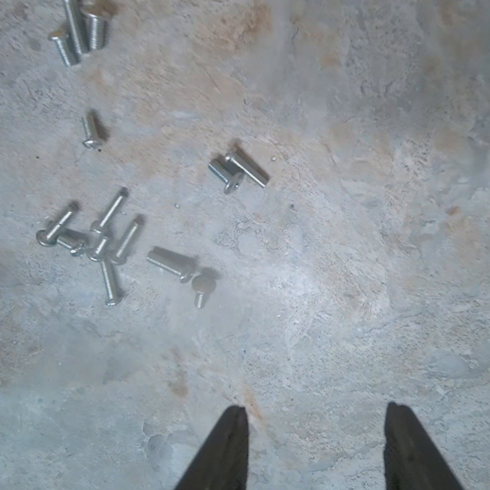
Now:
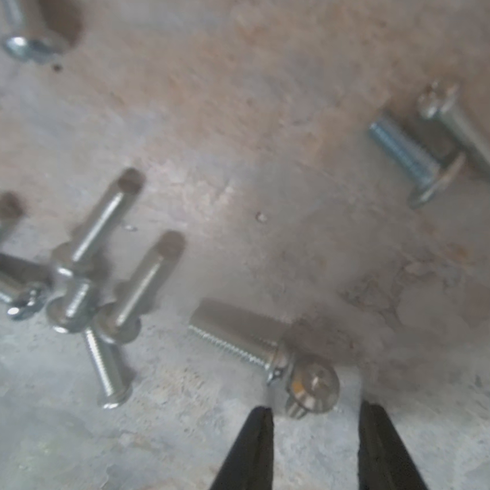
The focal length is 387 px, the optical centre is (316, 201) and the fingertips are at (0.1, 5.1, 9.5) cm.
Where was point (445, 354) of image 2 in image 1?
[264, 270]
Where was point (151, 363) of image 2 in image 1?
[131, 285]
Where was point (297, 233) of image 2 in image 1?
[191, 212]
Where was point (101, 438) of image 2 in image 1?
[105, 337]
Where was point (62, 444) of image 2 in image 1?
[84, 344]
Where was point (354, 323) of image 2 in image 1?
[221, 255]
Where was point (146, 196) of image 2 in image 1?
[130, 198]
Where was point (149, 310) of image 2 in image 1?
[130, 254]
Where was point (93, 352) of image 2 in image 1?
[104, 271]
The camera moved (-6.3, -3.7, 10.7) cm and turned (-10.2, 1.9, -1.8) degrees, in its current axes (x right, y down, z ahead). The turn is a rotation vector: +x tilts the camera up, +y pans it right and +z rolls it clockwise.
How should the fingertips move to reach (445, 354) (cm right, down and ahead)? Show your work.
In image 1: (264, 270)
Lens distortion: small
Without the rotation = (264, 270) rotated by (10.2, -1.9, 1.8) degrees = (251, 199)
Shift in x = 251 - 445 = -194 px
Pixels from centre = 251 - 316 = -65 px
Depth = (focal length * move right - pixels from centre * move ahead) / shift = (387 * (-6.3) - (-65) * 10.7) / (-194) = (-2438.1 - (-695.5)) / (-194) = -1742.6 / (-194) = 9.0 cm
Right of the camera ≈ 3.0 cm
Down from the camera ≈ 3.3 cm
From the fingertips = (right, down, depth) - fingertips = (3.0, 3.3, 9.0) - (0.1, 5.1, 9.5) = (2.9, -1.8, -0.5) cm
Would closing now pinch that exact spot? no
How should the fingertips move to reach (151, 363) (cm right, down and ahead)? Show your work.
In image 1: (131, 285)
Lens distortion: small
Without the rotation = (131, 285) rotated by (10.2, -1.9, 1.8) degrees = (118, 210)
Shift in y = 210 - 363 = -153 px
Pixels from centre = 210 - 201 = 9 px
Depth = (focal length * move down - pixels from centre * move ahead) / shift = (387 * (-3.7) - 9 * 10.7) / (-153) = (-1431.9 - 96.3) / (-153) = -1528.2 / (-153) = 10.0 cm
Right of the camera ≈ -4.2 cm
Down from the camera ≈ 3.9 cm
From the fingertips = (right, down, depth) - fingertips = (-4.2, 3.9, 10.0) - (0.1, 5.1, 9.5) = (-4.3, -1.2, 0.5) cm
Would closing now pinch that exact spot? maybe
